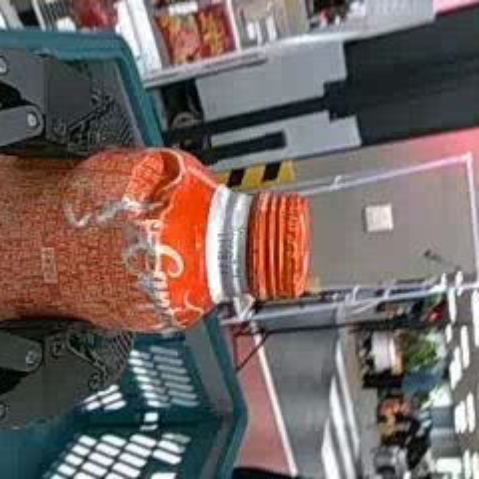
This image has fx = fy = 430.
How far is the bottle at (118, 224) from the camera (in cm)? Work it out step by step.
True size ≈ 5.6 cm
Edges: (118, 150), (118, 328)
Apparent size = 328 - 150 = 178 px
Distance from the camera = focal length * true size / apparent size = 430 * 5.6 / 178 = 13.5 cm
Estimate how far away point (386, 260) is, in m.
2.215
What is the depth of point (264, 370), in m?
3.646
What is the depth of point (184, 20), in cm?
130.7
